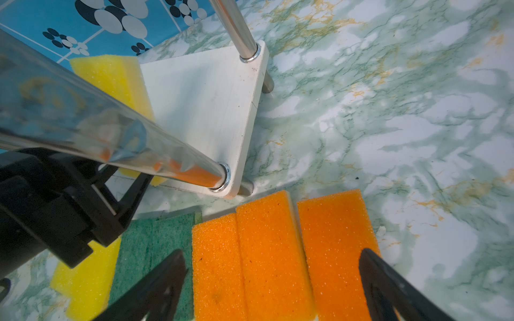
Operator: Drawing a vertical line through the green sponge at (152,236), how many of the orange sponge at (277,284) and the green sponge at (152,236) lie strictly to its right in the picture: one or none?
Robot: one
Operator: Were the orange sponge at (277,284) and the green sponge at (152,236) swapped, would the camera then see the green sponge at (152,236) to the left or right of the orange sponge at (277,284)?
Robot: right
